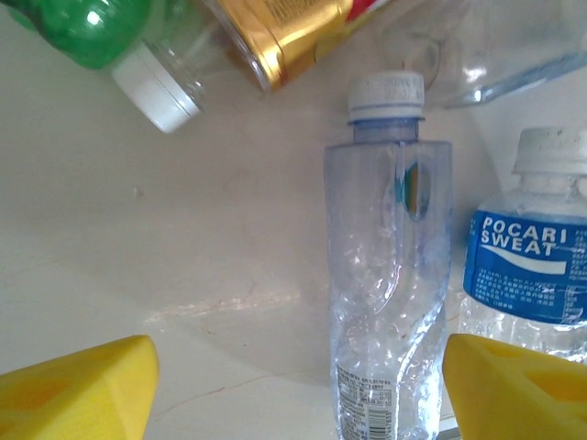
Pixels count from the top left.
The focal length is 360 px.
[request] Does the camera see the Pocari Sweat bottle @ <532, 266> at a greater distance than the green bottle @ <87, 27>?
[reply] Yep.
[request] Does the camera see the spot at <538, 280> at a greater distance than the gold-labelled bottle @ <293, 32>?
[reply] Yep.
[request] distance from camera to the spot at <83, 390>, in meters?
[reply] 0.065 meters from the camera.
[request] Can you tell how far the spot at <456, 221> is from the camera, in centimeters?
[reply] Somewhere near 20.8 centimeters.
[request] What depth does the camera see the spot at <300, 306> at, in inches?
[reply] 7.7 inches.
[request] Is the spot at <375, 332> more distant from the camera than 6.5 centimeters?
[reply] Yep.
